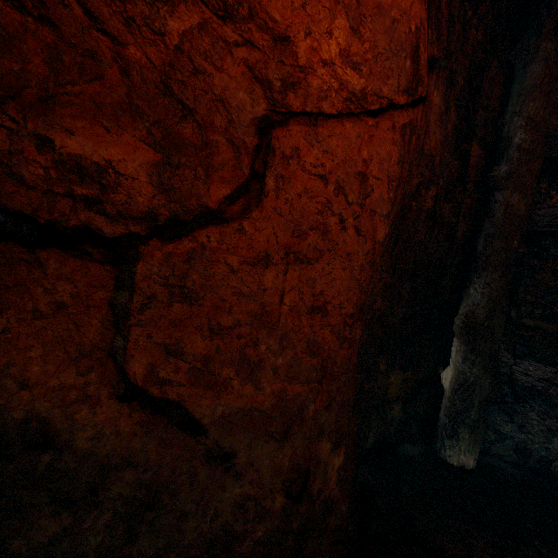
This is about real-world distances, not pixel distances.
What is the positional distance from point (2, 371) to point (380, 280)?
6.75 ft

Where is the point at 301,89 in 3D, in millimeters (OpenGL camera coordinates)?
(101, 863, -1270)

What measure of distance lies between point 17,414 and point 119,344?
0.38m

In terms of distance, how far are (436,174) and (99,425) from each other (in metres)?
2.86

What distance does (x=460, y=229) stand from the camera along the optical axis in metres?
2.66

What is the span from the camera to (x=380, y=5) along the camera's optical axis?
1.40 meters

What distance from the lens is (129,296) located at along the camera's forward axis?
1.08 metres

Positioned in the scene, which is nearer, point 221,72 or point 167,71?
point 167,71

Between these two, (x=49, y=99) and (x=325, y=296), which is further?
(x=325, y=296)

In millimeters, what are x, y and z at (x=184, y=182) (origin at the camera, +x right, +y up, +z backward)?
(-381, 388, -1123)

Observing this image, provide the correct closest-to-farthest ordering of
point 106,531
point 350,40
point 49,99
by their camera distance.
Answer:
point 49,99
point 106,531
point 350,40

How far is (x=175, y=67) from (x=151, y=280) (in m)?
0.80

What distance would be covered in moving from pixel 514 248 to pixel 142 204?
2.93m

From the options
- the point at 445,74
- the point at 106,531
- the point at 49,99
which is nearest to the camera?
the point at 49,99

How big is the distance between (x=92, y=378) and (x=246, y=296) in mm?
656

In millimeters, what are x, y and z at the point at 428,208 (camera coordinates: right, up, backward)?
(1307, 614, -2439)

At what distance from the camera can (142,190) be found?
1087 mm

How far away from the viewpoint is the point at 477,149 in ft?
8.95

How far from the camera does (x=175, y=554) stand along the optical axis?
1.02 metres

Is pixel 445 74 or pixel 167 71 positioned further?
pixel 445 74

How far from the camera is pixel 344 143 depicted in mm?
1393

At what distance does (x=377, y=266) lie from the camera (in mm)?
1758

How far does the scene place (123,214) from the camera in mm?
1074
